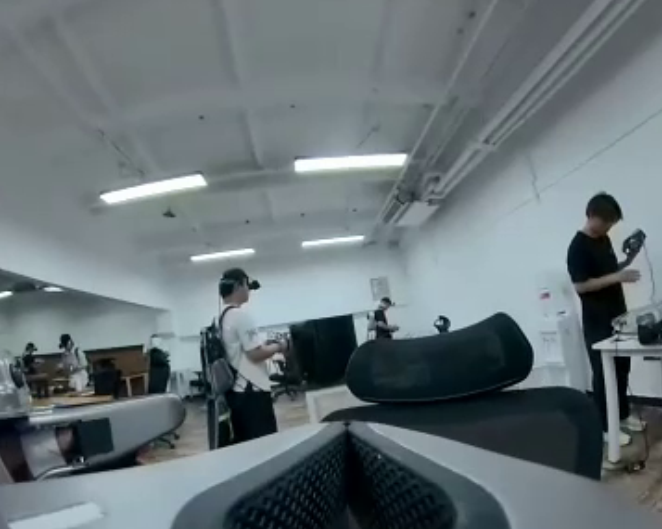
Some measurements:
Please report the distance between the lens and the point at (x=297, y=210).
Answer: 208.3 in
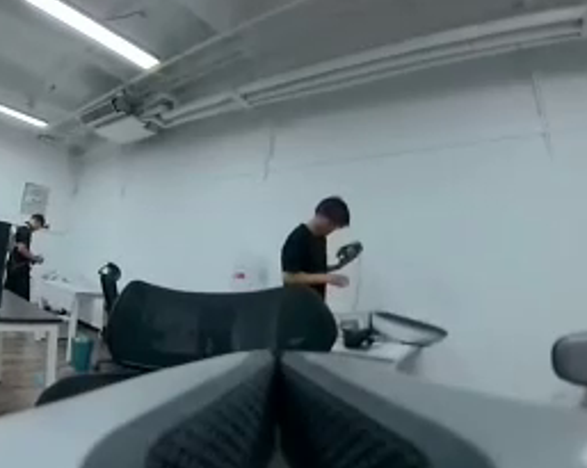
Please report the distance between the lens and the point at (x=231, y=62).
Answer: 143.2 in
